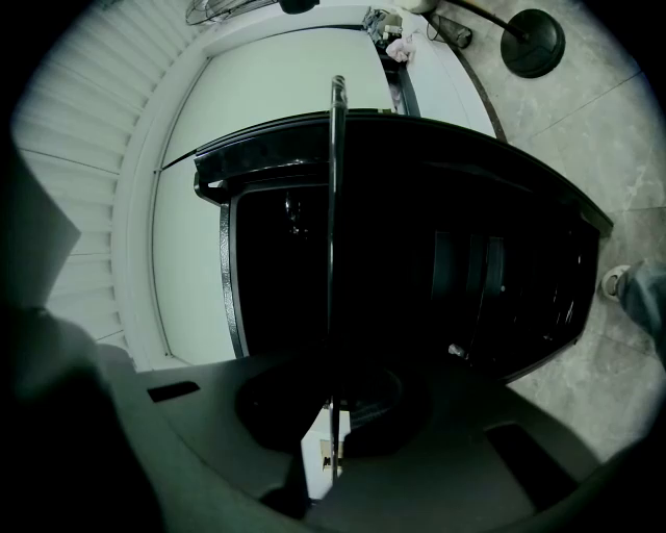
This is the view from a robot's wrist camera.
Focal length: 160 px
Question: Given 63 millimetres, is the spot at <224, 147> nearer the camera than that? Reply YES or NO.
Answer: NO

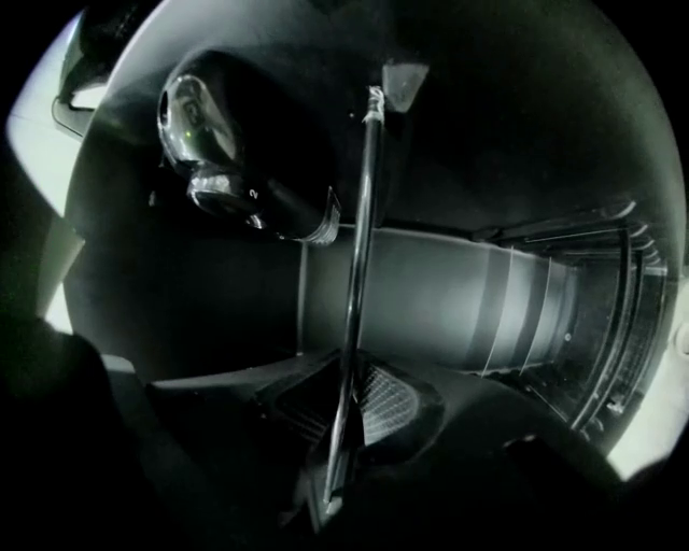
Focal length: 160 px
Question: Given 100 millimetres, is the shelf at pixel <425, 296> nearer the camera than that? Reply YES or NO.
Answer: NO

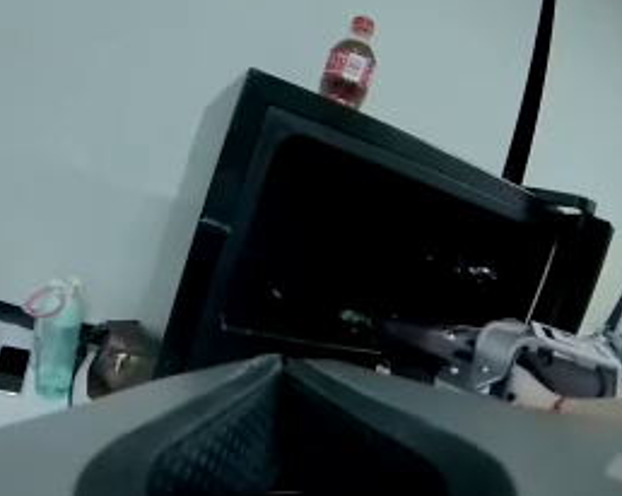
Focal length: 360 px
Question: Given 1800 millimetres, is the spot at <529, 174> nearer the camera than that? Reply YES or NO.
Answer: YES

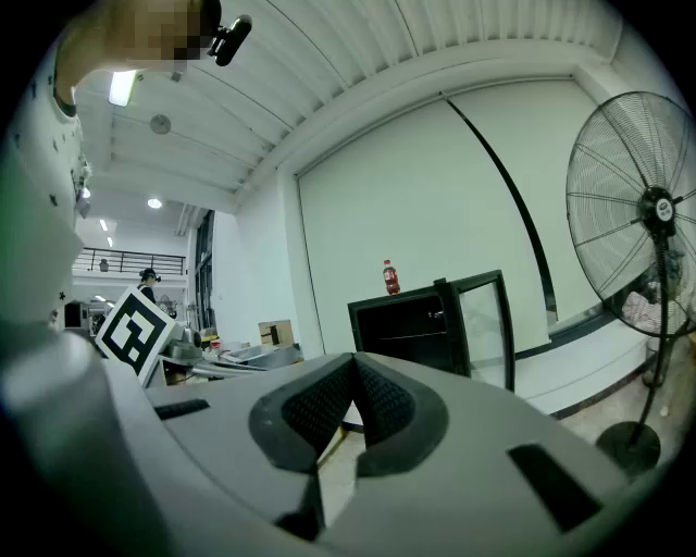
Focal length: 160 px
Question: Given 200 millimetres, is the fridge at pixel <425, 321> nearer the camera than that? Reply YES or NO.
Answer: NO

